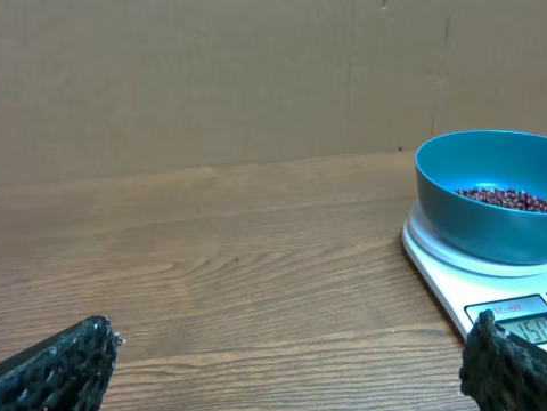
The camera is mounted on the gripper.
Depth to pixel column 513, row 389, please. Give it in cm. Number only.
7.6
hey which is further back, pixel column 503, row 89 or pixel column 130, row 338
pixel column 503, row 89
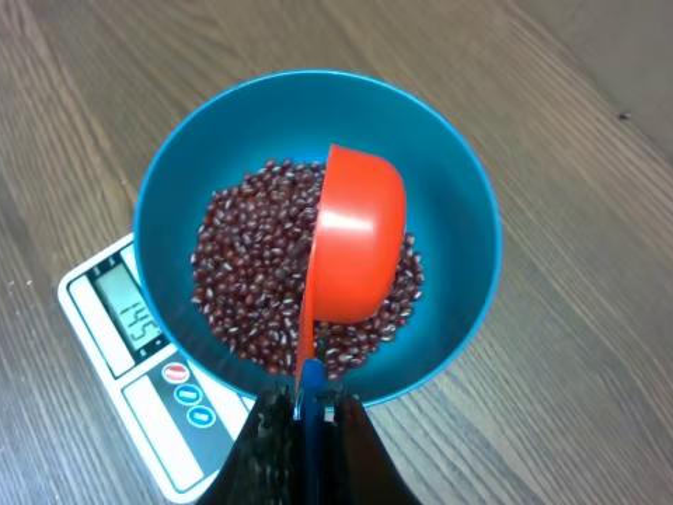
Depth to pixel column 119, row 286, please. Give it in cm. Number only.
27.3
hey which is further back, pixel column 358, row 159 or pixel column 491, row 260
pixel column 491, row 260
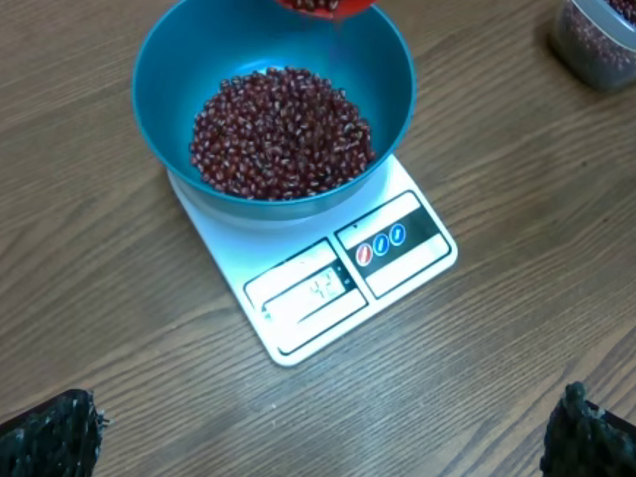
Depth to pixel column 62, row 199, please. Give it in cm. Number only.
36.6
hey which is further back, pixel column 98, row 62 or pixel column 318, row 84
pixel column 98, row 62
